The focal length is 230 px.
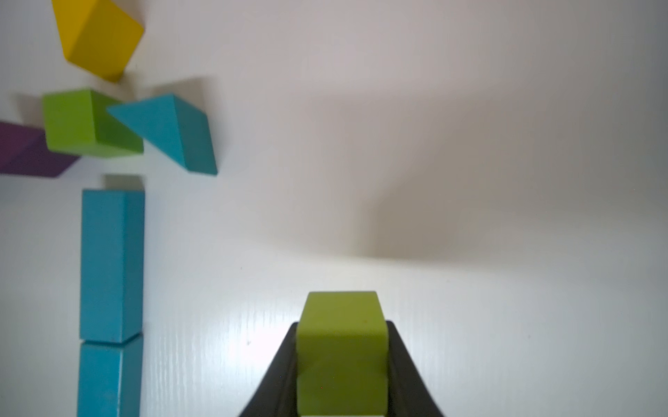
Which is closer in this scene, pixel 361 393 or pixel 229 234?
pixel 361 393

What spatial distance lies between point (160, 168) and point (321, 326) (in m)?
0.153

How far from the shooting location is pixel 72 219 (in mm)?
160

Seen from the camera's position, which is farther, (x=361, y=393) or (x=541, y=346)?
(x=541, y=346)

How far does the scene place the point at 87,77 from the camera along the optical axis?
16.0cm

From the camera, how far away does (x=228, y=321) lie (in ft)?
0.514

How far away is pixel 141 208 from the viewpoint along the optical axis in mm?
154

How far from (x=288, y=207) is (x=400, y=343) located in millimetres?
100

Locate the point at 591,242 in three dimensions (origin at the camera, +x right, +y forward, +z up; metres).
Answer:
(0.162, 0.148, -0.022)

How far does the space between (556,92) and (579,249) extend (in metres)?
0.094

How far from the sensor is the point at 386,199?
15.3 cm

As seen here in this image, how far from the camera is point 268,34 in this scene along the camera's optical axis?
0.155 metres

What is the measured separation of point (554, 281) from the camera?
0.490ft

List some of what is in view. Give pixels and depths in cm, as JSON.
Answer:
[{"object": "white table", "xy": [469, 180], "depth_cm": 15.1}, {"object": "small green wooden cube", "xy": [341, 314], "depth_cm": 8.0}]

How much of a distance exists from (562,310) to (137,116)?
278mm

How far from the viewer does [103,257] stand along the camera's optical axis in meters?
0.146

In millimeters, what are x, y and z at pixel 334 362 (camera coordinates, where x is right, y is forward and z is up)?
(-1, 72, -45)
